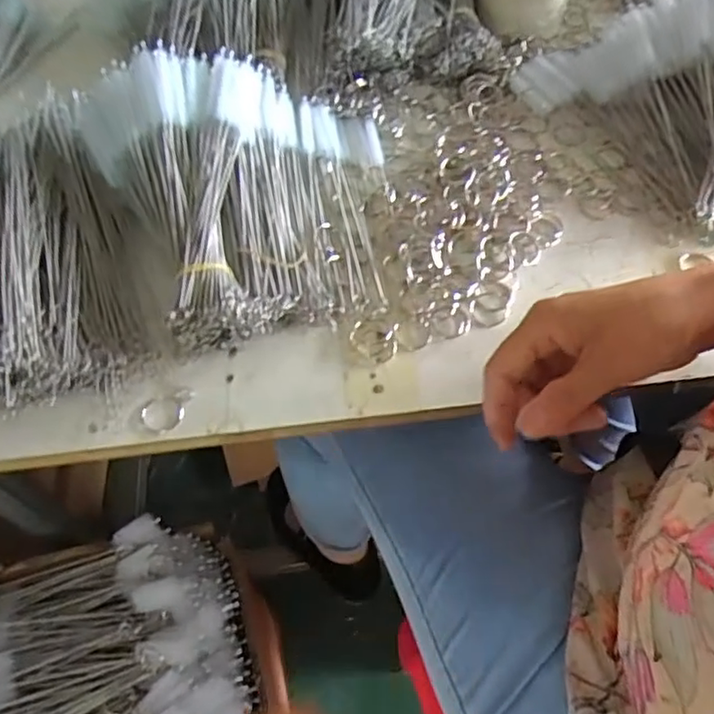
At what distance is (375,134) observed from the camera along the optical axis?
50.1 centimetres

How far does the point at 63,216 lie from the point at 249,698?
0.41m

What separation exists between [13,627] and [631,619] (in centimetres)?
55.4

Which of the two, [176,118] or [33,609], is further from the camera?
[33,609]

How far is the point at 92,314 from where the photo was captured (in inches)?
15.48

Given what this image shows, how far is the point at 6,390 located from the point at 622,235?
0.41 meters

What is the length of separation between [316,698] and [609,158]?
2.812 feet

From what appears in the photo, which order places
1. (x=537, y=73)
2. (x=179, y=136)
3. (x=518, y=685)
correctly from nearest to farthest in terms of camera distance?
(x=518, y=685), (x=179, y=136), (x=537, y=73)

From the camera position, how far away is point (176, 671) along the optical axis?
1.726 ft

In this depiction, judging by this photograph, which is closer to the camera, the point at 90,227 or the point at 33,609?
the point at 90,227

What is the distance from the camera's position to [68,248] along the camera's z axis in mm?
417

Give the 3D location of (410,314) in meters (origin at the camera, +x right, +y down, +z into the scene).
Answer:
(0.035, -0.028, 0.413)

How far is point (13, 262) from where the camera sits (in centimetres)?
39.3

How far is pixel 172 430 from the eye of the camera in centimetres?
37.2

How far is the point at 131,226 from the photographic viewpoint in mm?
426

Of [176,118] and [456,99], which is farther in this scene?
[456,99]

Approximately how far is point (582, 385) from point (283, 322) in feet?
0.62

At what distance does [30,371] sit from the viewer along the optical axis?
362mm

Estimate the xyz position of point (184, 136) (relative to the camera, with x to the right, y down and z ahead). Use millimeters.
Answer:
(-116, -147, 419)

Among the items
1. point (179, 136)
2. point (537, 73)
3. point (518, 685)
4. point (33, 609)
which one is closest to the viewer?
point (518, 685)

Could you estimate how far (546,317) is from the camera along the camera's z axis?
0.33 m

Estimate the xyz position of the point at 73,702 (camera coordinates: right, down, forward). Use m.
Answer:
(-0.242, 0.295, 0.534)

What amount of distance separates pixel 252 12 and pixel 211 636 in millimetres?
535
